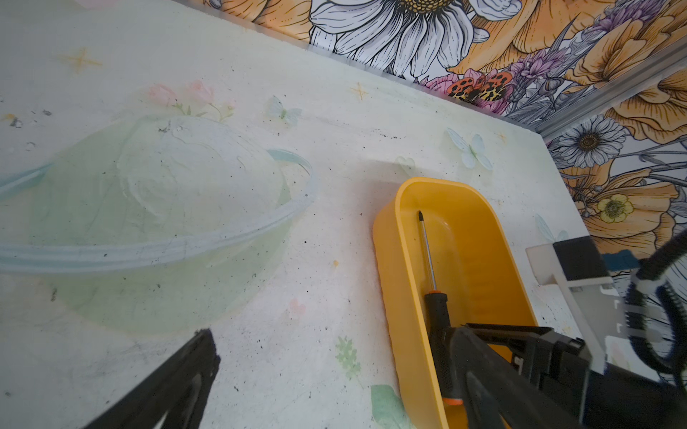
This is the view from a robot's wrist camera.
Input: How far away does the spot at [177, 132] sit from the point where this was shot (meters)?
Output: 0.24 m.
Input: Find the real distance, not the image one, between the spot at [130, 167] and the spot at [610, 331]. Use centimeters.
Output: 39 cm.
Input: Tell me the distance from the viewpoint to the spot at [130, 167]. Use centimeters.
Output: 21 cm.
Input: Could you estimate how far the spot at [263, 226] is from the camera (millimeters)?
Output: 243 mm.
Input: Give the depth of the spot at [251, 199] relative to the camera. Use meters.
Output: 0.25 m.
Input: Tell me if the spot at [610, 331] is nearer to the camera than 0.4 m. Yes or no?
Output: Yes.
